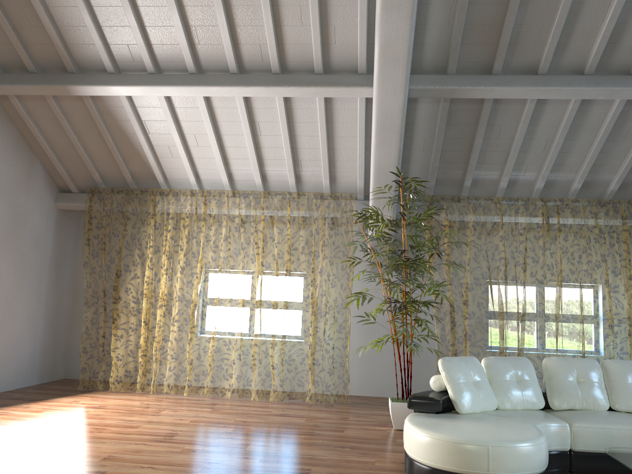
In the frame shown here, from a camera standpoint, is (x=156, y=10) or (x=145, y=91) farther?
(x=145, y=91)

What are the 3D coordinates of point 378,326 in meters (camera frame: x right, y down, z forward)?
(0.84, 1.22, 7.42)

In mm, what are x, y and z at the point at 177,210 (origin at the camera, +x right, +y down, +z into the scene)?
(-3991, -773, 15765)

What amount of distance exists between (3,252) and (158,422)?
115 inches

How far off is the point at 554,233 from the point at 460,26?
8.17m

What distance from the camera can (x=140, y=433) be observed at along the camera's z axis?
15.3 ft

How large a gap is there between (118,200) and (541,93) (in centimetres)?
1396

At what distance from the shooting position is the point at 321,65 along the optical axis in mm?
5335

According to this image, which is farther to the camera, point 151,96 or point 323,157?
point 323,157

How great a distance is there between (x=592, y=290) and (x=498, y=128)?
21.1 feet

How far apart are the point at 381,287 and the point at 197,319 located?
8345mm

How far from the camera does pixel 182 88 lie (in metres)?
5.45

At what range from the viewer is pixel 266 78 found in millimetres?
5423

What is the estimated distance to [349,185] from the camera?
6.91 meters

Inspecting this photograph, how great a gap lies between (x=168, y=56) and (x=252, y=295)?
9391 millimetres

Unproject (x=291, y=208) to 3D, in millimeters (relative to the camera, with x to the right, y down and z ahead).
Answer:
(-641, -755, 14396)

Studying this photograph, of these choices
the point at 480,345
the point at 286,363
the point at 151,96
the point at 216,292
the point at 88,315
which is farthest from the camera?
the point at 216,292

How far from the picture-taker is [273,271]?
14.6 meters

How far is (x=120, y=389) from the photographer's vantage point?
15.1 meters

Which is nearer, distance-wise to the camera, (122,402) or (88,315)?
(122,402)

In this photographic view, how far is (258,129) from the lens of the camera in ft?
20.4

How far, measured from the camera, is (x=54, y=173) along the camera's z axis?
719 centimetres

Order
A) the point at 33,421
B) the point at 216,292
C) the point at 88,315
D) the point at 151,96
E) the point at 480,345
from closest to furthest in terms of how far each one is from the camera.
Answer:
the point at 33,421
the point at 151,96
the point at 480,345
the point at 88,315
the point at 216,292
